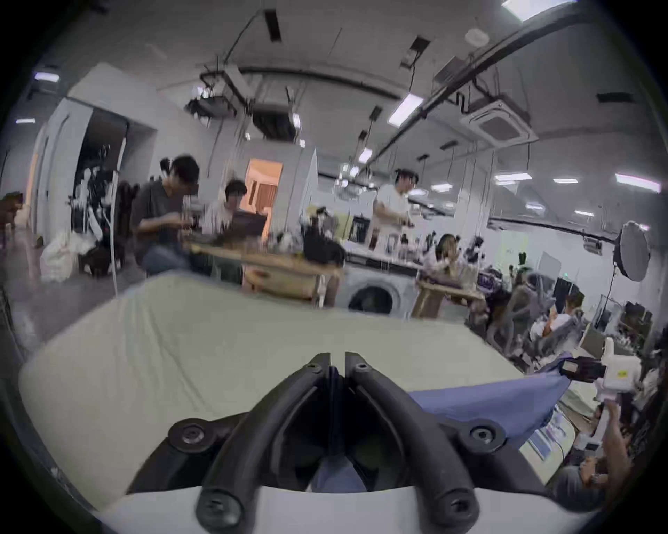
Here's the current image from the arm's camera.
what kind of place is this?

it looks like a busy indoor workshop or lab with people working at tables.

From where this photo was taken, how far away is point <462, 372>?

0.68 metres

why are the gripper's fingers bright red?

they aren't red, the gripper's fingers are black.

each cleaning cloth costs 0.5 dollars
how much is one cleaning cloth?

one cleaning cloth costs 0.5 dollars.

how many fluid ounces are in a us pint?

16 fluid ounces

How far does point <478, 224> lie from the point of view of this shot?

5.55 metres

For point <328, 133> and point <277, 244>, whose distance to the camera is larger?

point <328, 133>

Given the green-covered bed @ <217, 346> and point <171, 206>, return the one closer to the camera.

the green-covered bed @ <217, 346>

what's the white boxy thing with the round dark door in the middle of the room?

that looks like a front-loading washing machine.

